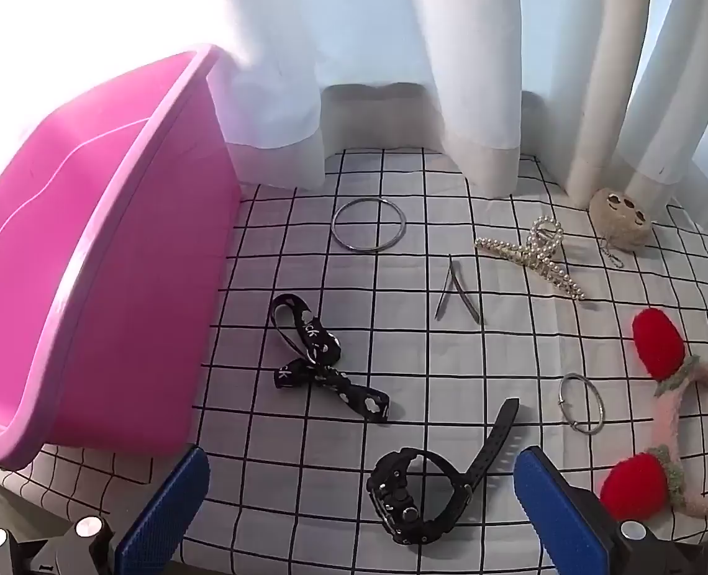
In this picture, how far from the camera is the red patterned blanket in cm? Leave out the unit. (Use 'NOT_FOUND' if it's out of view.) NOT_FOUND
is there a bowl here no
Where in the image do you see the black patterned ribbon, and how far from the camera (in cm)? (Use 'NOT_FOUND' if it's out of view.) [319, 361], 30.2 cm
From the camera, how far is point [222, 214] in cm? Leave out the unit. 36.7
